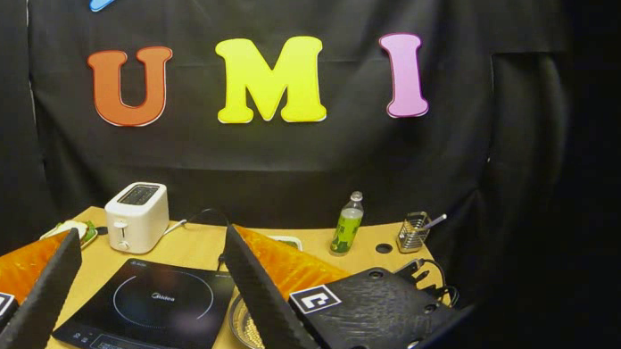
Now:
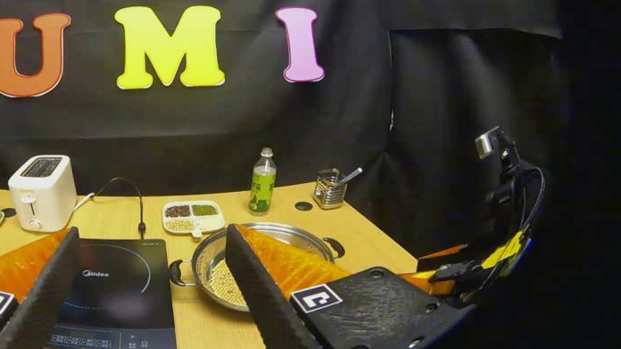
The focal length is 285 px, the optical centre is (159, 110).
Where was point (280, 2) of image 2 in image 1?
[383, 28]
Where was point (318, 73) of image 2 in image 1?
[422, 107]
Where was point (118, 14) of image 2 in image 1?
[218, 47]
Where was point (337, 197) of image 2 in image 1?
[417, 242]
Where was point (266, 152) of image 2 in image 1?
[356, 195]
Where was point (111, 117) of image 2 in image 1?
[211, 149]
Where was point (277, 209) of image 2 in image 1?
[358, 250]
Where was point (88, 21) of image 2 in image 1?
[190, 54]
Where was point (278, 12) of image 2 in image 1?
[382, 40]
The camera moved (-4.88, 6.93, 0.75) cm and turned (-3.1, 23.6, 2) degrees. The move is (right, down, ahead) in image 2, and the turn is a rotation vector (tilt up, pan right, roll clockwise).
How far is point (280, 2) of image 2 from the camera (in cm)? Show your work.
Match in image 1: (383, 28)
Lens distortion: too large to triangulate
Estimated depth ≈ 84.8 cm
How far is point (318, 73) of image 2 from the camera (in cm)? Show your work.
Match in image 1: (422, 107)
Lens distortion: too large to triangulate
Estimated depth ≈ 87.2 cm
